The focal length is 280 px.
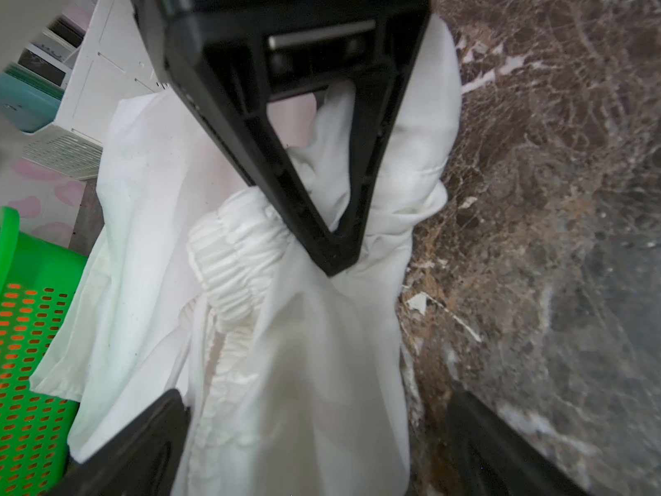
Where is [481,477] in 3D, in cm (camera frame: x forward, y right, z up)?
(8.4, 4.4, -6.3)

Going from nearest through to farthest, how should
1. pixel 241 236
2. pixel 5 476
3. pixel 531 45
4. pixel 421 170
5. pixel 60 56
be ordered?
pixel 241 236 < pixel 421 170 < pixel 531 45 < pixel 5 476 < pixel 60 56

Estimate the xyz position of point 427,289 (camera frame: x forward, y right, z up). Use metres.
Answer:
(0.136, 0.046, -0.019)

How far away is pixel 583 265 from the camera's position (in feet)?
0.36

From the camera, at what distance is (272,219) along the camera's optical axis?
9.1cm

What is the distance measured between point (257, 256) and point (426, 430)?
10.3 cm

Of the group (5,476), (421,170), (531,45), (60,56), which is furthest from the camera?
(60,56)

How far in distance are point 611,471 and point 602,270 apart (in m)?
0.06

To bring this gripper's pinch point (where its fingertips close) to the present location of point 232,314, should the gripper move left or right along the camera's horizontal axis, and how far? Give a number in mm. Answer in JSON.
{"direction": "left", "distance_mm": 28}

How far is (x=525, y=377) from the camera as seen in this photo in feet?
0.37

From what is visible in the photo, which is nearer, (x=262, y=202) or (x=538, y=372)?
(x=262, y=202)

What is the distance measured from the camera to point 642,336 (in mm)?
99

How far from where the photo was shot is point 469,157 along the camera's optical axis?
141mm

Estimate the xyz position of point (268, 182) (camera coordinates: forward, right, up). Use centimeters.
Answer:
(7.7, -1.8, 1.7)

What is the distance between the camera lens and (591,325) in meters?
0.11

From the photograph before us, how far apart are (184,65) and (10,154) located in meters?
0.48

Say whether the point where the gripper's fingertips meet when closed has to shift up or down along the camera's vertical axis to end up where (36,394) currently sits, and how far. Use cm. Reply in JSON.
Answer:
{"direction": "down", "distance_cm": 7.1}

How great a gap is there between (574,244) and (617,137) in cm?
4.3

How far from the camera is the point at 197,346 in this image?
0.295 feet

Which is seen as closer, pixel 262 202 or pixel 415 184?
pixel 262 202

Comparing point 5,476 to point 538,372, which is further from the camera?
point 5,476

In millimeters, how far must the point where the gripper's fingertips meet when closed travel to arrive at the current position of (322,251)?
49

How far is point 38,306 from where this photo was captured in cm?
23.0

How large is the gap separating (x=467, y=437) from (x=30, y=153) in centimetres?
52.1

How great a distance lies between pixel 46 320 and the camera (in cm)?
23.7

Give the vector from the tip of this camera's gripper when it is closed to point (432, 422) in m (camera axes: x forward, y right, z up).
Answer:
(0.028, 0.048, -0.021)
